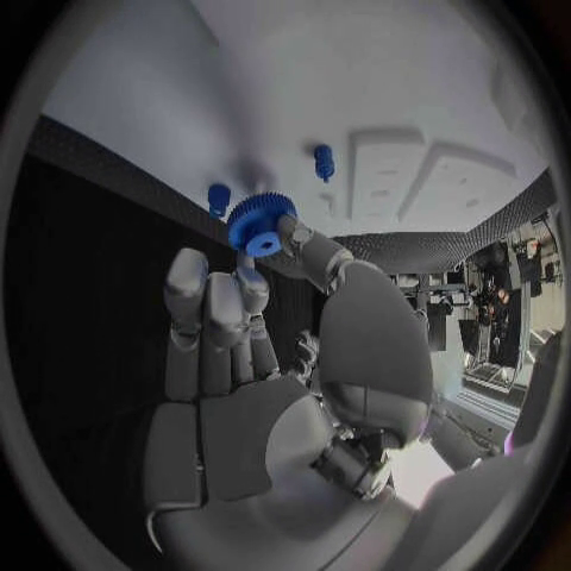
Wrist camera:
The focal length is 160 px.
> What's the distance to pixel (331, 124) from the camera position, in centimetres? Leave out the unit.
7.8
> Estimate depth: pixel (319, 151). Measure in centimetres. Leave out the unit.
9.6
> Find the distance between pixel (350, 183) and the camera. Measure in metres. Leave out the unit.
0.126
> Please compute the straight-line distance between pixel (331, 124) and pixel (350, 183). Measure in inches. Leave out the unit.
2.3
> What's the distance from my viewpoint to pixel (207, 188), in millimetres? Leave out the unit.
137
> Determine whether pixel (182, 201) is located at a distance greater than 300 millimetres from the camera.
No
